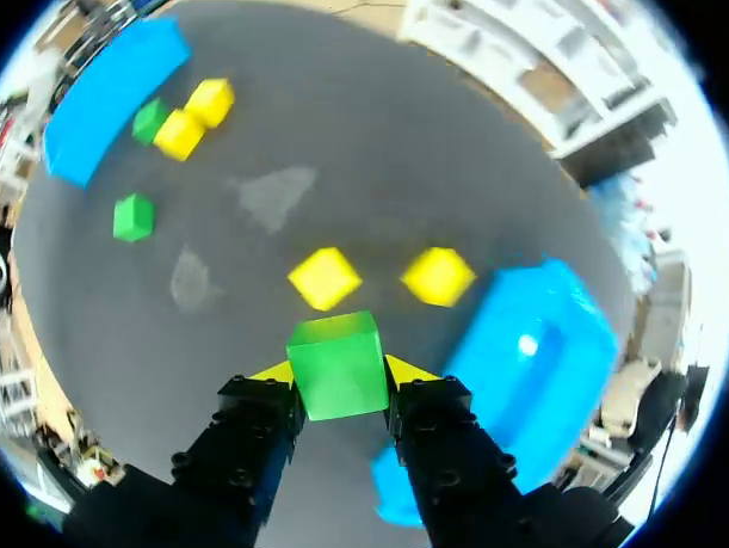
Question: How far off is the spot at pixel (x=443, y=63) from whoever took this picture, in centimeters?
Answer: About 20.7 cm

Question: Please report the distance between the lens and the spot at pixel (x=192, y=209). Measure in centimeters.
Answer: About 17.7 cm

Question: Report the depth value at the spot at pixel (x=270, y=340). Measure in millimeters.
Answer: About 182 mm

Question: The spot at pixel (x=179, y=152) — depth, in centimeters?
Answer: About 16.4 cm

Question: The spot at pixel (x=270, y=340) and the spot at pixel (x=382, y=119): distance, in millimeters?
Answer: About 211 mm

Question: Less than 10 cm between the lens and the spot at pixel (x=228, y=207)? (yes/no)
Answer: No

